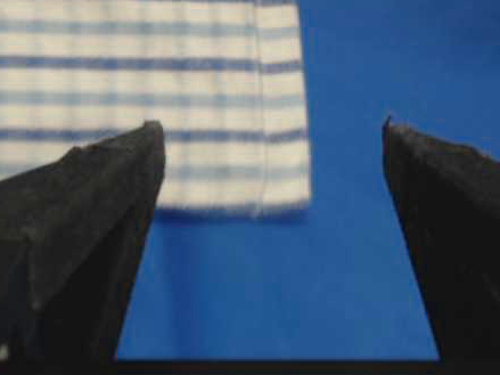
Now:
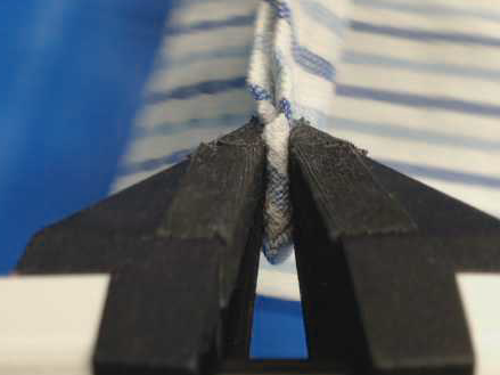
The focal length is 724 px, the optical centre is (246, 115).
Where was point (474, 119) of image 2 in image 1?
out of view
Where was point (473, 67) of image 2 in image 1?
out of view
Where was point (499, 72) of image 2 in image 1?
out of view
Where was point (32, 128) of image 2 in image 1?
out of view
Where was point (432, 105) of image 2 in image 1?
out of view
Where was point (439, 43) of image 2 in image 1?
out of view
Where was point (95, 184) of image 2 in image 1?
out of view
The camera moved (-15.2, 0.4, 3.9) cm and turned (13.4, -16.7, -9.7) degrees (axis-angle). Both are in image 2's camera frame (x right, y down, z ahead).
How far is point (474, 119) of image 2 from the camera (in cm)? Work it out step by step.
Match in image 1: out of view, so can't triangulate
Estimated depth ~ 25.3 cm
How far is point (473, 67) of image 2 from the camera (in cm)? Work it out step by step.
Match in image 1: out of view, so can't triangulate
Estimated depth ~ 26.1 cm
